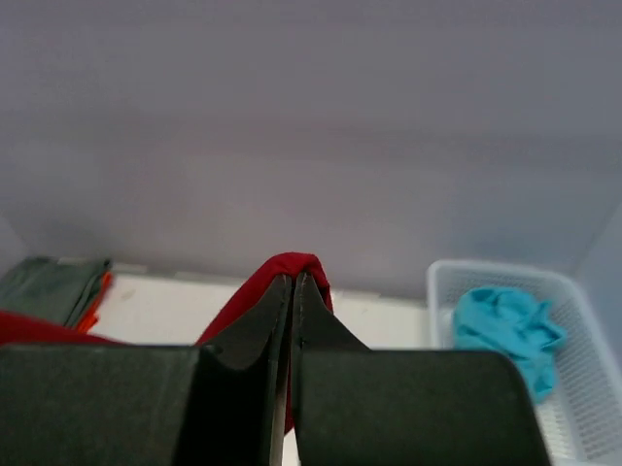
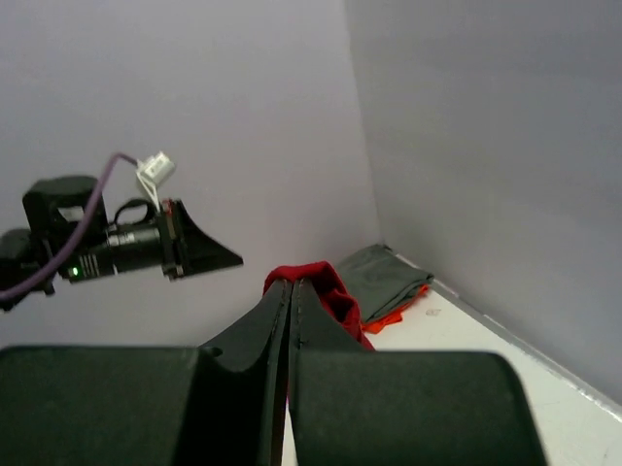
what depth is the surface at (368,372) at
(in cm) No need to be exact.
3 centimeters
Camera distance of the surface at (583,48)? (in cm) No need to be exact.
45 centimeters
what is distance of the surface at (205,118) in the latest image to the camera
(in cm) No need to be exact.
77 centimeters
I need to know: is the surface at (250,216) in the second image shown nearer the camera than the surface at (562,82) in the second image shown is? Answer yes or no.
no
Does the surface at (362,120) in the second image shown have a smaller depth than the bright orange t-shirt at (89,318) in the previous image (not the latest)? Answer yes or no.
no
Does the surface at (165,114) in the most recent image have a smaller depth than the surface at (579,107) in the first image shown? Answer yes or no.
no
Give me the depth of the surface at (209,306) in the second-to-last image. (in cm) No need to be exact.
79 centimeters
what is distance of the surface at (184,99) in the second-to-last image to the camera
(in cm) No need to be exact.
59 centimeters
